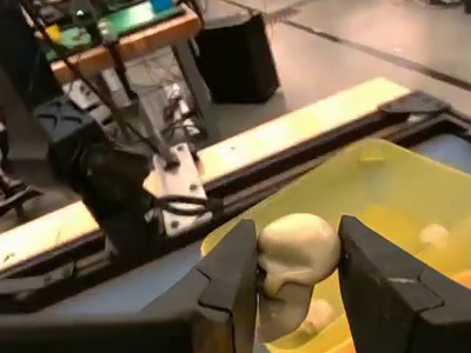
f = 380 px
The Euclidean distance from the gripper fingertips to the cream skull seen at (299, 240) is 0.015 m.
